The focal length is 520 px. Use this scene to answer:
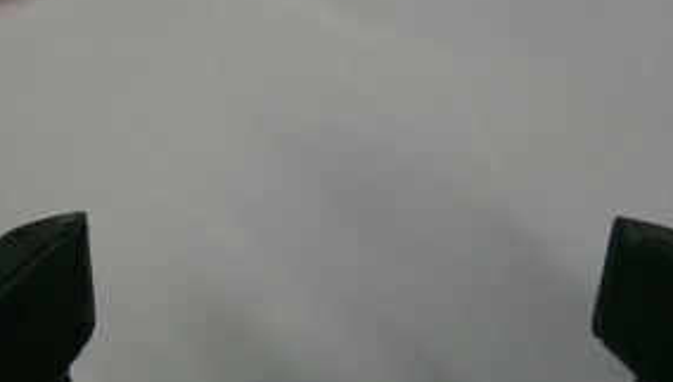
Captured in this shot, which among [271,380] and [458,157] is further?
[458,157]

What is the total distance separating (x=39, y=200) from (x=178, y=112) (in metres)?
0.060

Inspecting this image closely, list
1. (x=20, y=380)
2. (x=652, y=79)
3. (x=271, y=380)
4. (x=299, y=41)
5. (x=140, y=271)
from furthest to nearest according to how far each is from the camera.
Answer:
(x=299, y=41) → (x=652, y=79) → (x=140, y=271) → (x=271, y=380) → (x=20, y=380)

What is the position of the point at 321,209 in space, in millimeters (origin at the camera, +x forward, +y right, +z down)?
(166, -5, 6)

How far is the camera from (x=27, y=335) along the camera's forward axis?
0.066 metres

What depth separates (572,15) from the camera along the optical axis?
21.2cm

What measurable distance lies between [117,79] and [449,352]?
0.168 m

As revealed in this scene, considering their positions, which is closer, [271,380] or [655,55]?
[271,380]

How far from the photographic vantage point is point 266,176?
0.573ft

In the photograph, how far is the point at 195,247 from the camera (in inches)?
6.31

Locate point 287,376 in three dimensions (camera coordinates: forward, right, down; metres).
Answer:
(0.135, -0.013, 0.049)

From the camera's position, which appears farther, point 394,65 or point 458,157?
point 394,65

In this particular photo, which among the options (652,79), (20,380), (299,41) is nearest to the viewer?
(20,380)

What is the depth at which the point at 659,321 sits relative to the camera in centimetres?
8.2

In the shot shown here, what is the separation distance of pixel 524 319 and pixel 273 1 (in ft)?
0.560

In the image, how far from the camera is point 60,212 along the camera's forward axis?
17.2cm

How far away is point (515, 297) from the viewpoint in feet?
0.475

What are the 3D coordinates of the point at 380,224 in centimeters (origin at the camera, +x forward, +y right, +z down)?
(16.1, 1.3, 1.0)

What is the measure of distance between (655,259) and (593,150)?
0.326 ft

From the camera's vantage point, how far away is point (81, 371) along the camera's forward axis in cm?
13.9

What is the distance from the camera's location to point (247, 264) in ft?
0.511

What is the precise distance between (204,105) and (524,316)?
0.438 feet

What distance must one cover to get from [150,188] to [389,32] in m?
0.115
